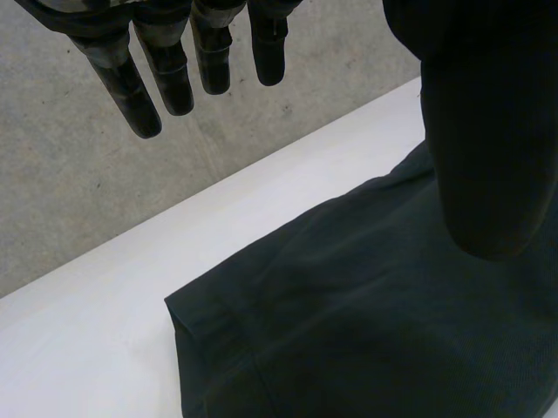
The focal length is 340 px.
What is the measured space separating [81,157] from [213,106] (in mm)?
264

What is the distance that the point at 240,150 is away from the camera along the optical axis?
2.441 feet

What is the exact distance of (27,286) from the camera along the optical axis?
594 mm

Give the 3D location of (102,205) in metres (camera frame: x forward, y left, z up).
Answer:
(0.639, 0.333, 0.011)

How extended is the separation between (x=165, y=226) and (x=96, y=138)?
202mm

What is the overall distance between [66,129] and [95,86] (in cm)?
9.0

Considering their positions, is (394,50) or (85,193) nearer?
(85,193)

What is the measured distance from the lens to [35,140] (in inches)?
22.42

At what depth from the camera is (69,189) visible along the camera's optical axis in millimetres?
608

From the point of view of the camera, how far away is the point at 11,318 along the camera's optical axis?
507 millimetres

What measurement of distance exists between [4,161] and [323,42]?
0.671m

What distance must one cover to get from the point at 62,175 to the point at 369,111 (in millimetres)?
650

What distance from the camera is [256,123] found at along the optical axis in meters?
0.749

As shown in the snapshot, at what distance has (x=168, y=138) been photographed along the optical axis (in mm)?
669

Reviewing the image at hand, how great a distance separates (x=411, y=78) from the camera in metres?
0.926

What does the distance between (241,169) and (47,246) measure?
0.396 meters

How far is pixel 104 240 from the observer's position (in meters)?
0.651

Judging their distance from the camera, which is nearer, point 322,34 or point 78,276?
point 78,276

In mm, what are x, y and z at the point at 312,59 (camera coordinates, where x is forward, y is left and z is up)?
(779, -75, 349)

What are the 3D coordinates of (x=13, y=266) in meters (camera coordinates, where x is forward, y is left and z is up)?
(0.593, 0.466, -0.096)
